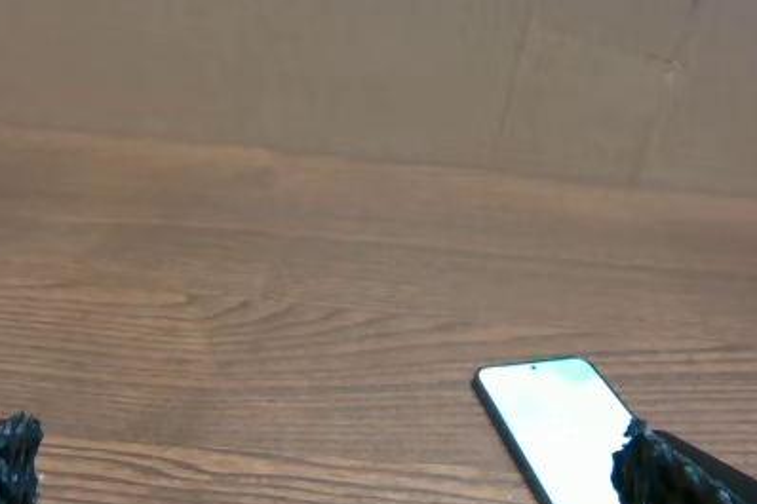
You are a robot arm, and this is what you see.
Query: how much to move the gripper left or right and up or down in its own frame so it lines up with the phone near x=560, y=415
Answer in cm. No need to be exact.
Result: Right: 12 centimetres, down: 16 centimetres.
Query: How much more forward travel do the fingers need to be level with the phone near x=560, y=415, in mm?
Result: 182 millimetres.
